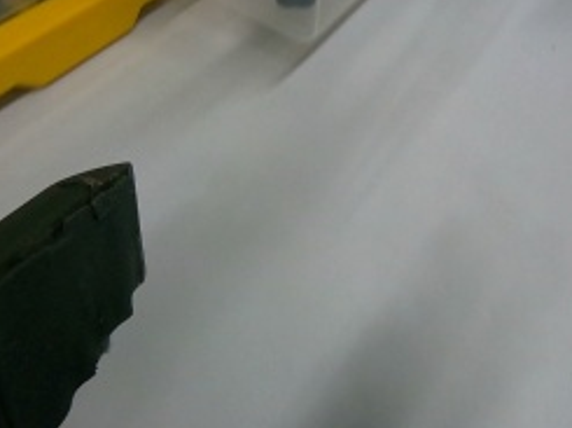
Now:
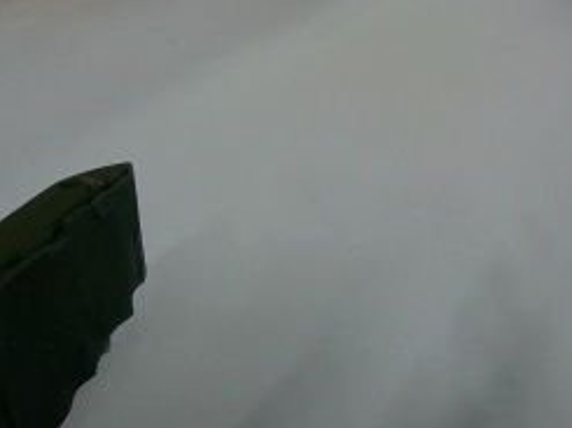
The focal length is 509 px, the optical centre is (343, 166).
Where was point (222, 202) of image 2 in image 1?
out of view
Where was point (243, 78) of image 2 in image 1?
[238, 341]
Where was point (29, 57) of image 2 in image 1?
out of view
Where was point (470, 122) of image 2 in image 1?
[539, 397]
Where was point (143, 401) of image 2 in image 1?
out of view
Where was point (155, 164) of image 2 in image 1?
out of view
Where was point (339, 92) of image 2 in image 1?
[367, 356]
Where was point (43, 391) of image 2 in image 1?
on the gripper
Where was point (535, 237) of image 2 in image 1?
out of view
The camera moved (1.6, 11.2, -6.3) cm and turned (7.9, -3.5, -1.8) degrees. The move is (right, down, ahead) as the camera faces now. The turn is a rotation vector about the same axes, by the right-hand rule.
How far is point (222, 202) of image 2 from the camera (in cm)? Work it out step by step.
Same point in image 1: out of view, so can't triangulate
Depth ≈ 16.7 cm
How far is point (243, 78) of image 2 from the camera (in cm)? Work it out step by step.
Same point in image 1: (238, 341)
Lens distortion: small
Corrected for the turn = (238, 341) rotated by (-7.9, 3.5, 1.8) degrees = (258, 418)
Disparity in y = 418 − 78 = 340 px
Pixels from centre = 418 − 166 = 252 px
Depth = (focal length × move down − pixels from centre × move ahead) / disparity = (509 × 11.2 − 252 × (-6.3)) / 340 = (5700.8 − (-1587.6)) / 340 = 7288.4 / 340 = 21.4 cm
